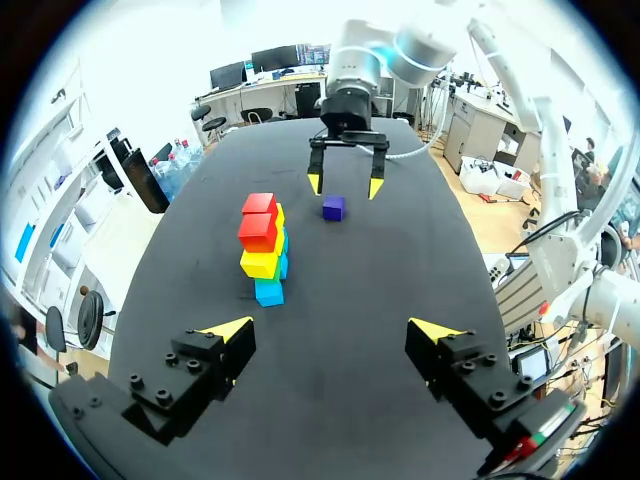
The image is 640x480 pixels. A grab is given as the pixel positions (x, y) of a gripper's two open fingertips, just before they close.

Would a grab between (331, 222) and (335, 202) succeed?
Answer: Yes

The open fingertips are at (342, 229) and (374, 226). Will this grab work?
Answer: No

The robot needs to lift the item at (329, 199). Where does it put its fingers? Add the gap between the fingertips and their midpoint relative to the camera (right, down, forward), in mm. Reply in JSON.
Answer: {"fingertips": [[319, 209], [349, 213]], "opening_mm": 53, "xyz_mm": [8, -56, 360]}

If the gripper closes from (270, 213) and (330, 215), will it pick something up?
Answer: No

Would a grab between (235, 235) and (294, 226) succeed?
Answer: Yes

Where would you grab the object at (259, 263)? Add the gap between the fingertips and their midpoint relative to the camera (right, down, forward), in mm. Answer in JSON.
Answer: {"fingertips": [[235, 253], [287, 214]], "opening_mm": 77, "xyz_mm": [-77, -13, 230]}

